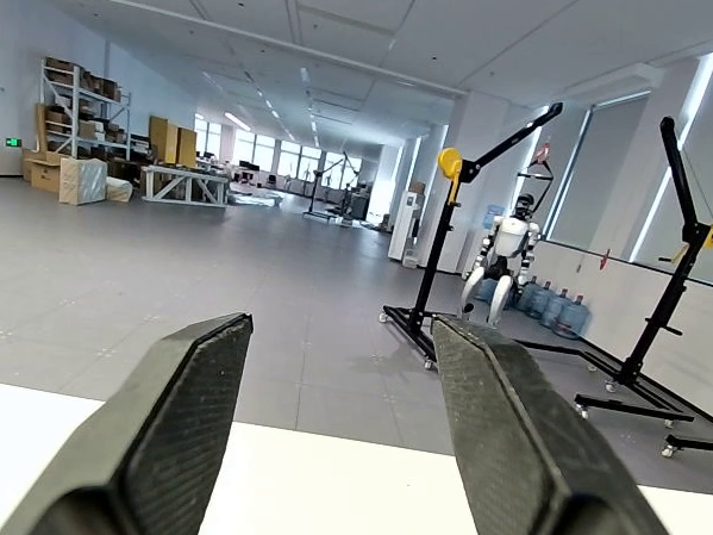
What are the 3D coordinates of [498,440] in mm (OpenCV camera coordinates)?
(25, 31, 63)

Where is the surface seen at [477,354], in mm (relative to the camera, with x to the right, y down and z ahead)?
(25, 18, 73)

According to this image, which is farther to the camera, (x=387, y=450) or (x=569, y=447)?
(x=387, y=450)

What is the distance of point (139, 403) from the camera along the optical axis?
0.184 feet

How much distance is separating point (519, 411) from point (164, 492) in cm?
5.9

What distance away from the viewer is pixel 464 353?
79 mm

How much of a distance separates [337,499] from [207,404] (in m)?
0.360

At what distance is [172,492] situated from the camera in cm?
5.7

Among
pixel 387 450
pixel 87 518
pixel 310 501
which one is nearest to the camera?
pixel 87 518

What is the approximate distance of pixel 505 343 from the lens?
0.243 ft

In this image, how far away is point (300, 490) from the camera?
0.362 meters

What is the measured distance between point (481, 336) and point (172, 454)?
63mm

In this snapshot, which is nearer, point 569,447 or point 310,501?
point 569,447

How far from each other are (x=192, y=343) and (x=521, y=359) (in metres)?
0.064

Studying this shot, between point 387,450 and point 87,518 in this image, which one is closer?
point 87,518

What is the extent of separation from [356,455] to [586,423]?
1.392ft

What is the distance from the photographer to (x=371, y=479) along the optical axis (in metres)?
0.395

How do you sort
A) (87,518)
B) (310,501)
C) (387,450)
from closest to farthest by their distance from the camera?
(87,518), (310,501), (387,450)

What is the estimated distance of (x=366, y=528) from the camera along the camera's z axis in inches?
13.19

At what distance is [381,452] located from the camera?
0.442m

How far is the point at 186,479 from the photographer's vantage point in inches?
2.41

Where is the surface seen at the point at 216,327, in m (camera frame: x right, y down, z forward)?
(-0.031, 0.013, 0.078)
